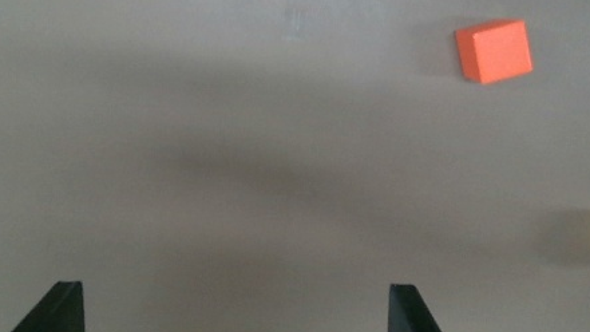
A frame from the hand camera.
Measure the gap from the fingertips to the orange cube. About 39.8 centimeters.
